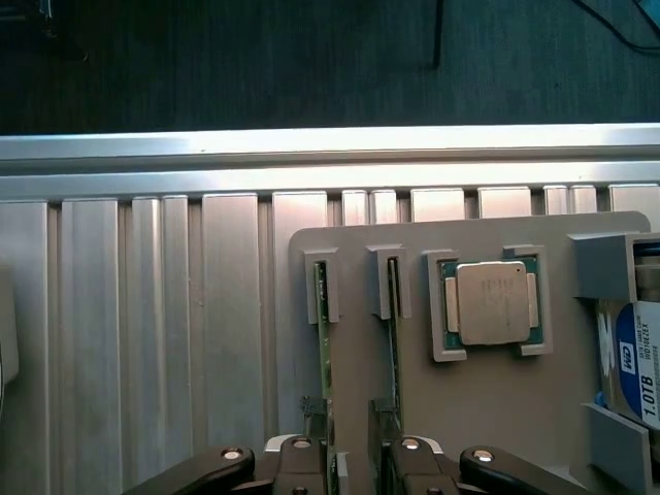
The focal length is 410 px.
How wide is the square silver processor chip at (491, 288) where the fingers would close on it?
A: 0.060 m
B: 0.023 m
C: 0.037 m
C

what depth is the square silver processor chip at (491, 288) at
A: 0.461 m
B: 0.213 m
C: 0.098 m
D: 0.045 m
B

